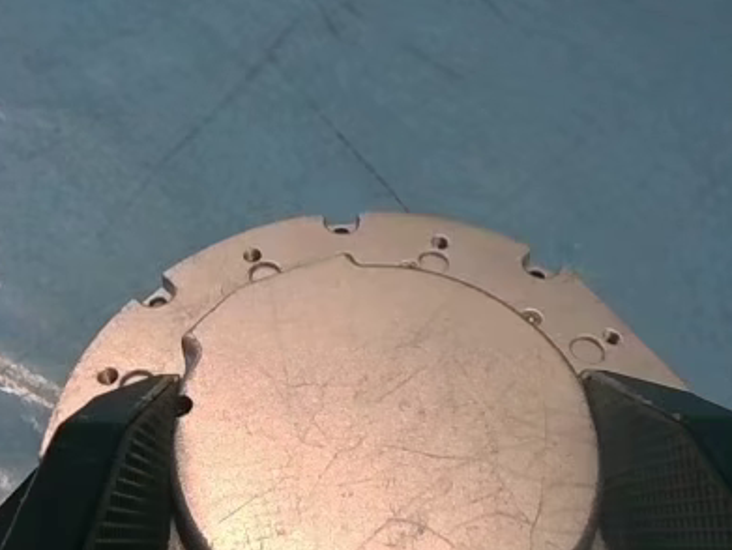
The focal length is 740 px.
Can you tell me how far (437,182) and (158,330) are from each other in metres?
0.105

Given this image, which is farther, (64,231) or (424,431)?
(64,231)

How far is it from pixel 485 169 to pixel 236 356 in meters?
0.120

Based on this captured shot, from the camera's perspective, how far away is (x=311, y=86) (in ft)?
0.689

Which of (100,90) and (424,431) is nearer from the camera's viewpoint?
(424,431)

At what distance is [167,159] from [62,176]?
0.026 m

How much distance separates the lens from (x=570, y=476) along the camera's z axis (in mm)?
95

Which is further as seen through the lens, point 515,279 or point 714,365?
point 714,365

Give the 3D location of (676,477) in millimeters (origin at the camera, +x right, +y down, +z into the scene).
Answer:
(34, 22, 82)

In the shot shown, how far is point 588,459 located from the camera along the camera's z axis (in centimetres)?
9.7

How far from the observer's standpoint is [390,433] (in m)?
0.097

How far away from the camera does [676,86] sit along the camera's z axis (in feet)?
0.807

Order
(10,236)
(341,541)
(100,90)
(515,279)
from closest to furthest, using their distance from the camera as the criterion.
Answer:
(341,541)
(515,279)
(10,236)
(100,90)

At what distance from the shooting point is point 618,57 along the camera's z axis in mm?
250

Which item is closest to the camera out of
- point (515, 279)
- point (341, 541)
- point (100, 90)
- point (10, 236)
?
point (341, 541)

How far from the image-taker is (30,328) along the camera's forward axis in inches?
5.76

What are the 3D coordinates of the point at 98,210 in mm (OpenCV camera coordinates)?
(-62, -15, 168)

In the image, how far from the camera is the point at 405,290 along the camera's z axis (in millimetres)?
113

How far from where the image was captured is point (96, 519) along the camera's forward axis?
0.066 m

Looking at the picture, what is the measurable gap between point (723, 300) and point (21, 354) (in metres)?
0.167

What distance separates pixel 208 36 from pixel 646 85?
13.7 cm

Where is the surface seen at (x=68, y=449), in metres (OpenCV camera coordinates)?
(-0.032, 0.019, 0.076)

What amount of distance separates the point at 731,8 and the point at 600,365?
22.3cm
